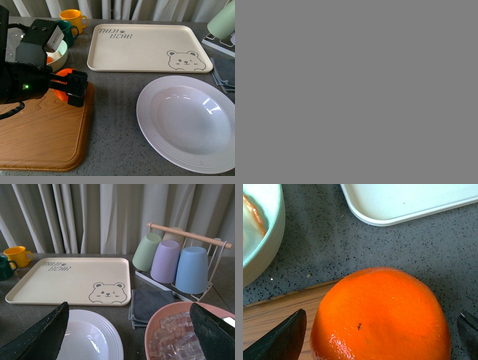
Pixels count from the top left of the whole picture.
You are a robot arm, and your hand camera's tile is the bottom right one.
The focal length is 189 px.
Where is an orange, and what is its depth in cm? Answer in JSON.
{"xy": [380, 325], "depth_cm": 7.8}
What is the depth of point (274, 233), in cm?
11.3
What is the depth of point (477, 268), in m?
0.176
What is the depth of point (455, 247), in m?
0.182
